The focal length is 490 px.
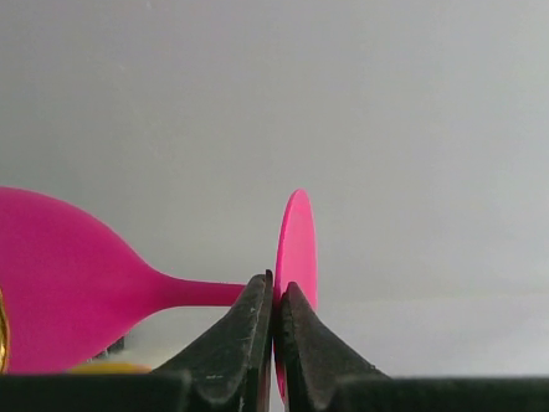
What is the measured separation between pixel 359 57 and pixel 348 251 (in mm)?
392

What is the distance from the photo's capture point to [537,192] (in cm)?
54.5

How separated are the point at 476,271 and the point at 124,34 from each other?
67.6cm

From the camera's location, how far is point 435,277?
0.815 meters

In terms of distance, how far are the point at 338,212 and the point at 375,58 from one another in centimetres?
26.0

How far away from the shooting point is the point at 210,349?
0.087 meters

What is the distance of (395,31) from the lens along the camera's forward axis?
0.320m

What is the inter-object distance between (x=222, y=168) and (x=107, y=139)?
0.360 feet

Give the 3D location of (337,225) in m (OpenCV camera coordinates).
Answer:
(0.079, 0.024, 0.609)

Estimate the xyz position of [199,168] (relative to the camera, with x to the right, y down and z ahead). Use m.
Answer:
(-0.072, -0.036, 0.469)

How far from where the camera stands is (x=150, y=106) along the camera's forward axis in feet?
1.237

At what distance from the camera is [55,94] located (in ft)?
1.168

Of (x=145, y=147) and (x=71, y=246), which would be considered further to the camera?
(x=145, y=147)

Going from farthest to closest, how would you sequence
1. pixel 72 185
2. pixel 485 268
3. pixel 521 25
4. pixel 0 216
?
1. pixel 485 268
2. pixel 72 185
3. pixel 521 25
4. pixel 0 216

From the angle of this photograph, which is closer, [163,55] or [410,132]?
[163,55]

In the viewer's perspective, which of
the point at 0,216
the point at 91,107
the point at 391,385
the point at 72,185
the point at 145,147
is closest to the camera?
the point at 391,385

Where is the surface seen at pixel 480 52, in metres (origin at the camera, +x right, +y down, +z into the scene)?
(0.145, -0.108, 0.342)

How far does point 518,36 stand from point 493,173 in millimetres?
201

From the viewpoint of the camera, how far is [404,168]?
19.14 inches

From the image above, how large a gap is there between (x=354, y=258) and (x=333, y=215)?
0.163m

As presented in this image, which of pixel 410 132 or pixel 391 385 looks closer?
pixel 391 385

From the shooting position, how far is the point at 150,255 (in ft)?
2.205

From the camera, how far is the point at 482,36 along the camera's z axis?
32.7 cm
